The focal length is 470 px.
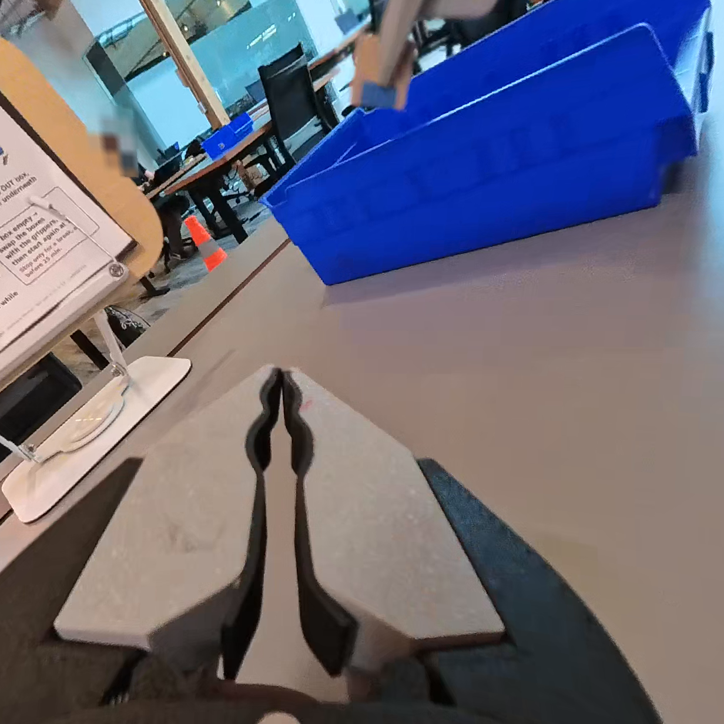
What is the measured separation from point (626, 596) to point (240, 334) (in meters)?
0.408

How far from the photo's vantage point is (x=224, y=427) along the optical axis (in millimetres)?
99

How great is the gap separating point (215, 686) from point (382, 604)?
166 millimetres

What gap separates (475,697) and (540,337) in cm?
24.6

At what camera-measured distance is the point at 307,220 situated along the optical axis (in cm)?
42.8

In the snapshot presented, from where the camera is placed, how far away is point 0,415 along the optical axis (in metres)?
1.589

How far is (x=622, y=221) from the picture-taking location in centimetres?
34.1

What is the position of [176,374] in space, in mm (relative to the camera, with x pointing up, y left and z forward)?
(-15, 203, 477)

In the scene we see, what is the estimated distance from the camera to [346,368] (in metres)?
0.345

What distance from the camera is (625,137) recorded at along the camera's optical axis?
314mm

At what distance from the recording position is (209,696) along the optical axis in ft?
0.578

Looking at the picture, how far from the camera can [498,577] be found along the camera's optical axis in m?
0.073

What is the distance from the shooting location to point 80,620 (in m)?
0.056

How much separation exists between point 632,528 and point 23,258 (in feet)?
1.438

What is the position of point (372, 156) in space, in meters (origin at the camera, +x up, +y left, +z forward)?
(0.144, 0.000, 0.365)

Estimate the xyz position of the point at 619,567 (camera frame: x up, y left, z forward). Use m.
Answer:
(-0.071, -0.083, 0.169)
